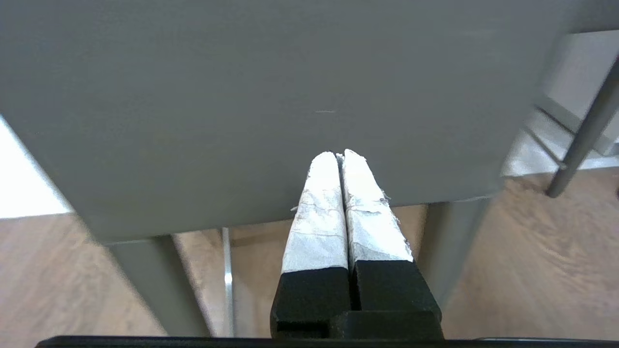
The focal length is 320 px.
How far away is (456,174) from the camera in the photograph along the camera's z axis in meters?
0.271

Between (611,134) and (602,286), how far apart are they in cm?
59.1

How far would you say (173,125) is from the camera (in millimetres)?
206

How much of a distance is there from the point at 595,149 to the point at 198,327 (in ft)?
5.011

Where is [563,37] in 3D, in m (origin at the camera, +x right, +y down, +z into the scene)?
(0.165, -0.090, 0.202)

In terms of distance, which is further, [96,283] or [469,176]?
[96,283]

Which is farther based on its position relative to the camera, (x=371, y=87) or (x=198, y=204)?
(x=198, y=204)

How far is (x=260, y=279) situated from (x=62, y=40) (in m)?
0.769

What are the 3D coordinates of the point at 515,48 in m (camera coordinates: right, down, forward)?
(0.134, -0.083, 0.202)

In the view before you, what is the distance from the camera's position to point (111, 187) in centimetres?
23.2

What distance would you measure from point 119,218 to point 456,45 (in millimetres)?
279

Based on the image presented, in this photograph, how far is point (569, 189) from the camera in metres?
1.061

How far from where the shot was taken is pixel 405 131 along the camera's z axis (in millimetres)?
234

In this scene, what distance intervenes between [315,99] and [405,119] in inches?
2.73

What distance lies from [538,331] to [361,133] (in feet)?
2.644

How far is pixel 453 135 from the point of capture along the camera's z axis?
9.58 inches

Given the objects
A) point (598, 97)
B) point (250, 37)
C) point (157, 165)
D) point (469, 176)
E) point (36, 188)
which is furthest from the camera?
point (36, 188)

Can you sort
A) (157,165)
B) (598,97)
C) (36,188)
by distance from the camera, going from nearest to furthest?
(157,165), (598,97), (36,188)

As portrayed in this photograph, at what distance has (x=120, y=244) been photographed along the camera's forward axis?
0.913 ft

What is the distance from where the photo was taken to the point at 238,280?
84.8 centimetres

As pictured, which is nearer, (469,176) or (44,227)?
(469,176)

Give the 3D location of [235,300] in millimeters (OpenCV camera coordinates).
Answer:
(-191, 321, 809)

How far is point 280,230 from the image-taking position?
956 mm
